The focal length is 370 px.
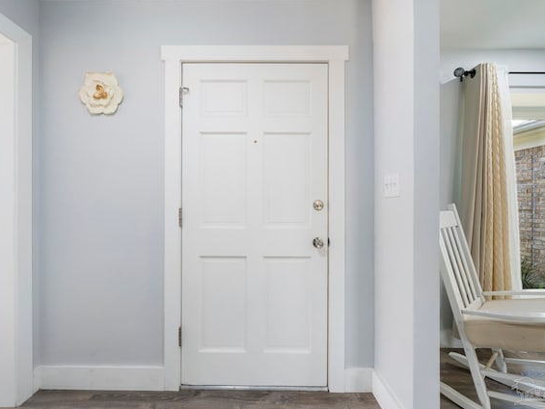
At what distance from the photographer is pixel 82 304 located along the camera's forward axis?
2162mm

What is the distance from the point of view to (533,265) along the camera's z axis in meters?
3.22

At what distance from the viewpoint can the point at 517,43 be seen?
287cm

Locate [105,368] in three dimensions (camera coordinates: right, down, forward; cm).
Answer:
(-100, 97, 215)

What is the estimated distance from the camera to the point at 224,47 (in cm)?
216

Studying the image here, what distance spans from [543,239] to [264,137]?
8.53ft

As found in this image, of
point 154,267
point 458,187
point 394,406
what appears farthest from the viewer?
point 458,187

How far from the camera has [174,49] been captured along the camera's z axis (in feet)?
7.05

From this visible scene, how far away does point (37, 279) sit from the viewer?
7.01 ft

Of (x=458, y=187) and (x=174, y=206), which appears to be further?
(x=458, y=187)

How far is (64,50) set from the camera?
215cm

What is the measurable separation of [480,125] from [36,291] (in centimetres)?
317

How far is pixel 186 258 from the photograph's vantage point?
7.17 ft

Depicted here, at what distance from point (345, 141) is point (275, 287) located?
38.2 inches

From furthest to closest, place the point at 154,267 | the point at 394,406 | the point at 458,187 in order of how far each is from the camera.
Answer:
the point at 458,187
the point at 154,267
the point at 394,406

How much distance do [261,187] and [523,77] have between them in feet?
7.65

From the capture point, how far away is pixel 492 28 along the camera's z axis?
8.60 ft

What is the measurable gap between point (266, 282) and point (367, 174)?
0.88m

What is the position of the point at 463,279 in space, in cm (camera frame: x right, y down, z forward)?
(112, 44, 221)

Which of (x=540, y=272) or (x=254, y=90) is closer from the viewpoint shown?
(x=254, y=90)

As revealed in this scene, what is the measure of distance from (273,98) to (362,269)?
3.77 ft

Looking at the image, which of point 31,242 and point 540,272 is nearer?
point 31,242

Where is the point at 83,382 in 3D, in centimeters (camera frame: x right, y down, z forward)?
(-113, 106, 214)
